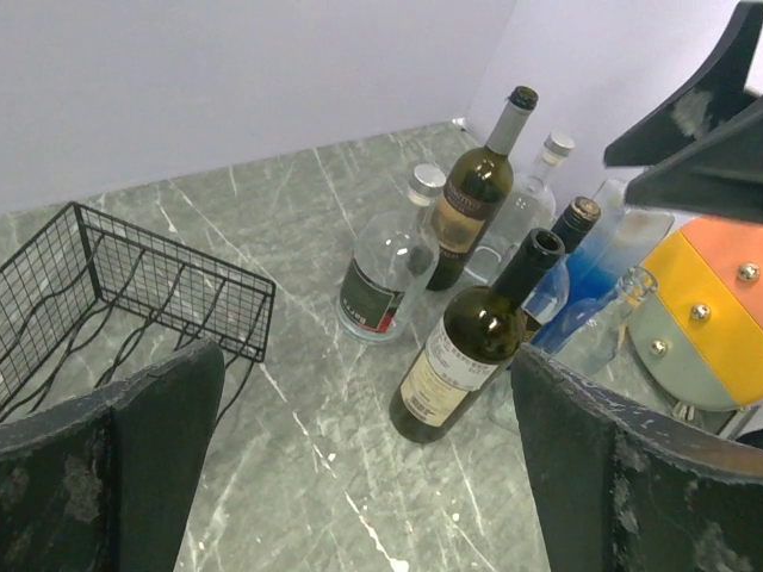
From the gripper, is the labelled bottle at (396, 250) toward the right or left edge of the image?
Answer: right
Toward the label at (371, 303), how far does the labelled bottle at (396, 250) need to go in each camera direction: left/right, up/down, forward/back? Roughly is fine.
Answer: left: 3 centimeters, down: 6 centimeters, forward: 3 centimeters
